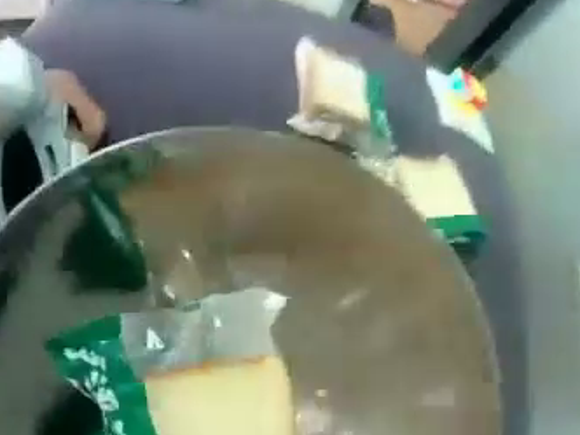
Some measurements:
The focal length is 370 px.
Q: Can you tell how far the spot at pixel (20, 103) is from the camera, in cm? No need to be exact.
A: 17 centimeters.
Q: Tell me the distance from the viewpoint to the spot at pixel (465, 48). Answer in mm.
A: 628 millimeters.
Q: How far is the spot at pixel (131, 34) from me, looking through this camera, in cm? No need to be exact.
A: 38 centimeters.
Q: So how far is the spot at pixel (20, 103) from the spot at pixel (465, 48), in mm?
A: 738 millimeters.
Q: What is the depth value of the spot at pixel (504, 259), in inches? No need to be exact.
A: 17 inches.
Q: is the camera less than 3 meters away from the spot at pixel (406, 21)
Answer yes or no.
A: Yes.
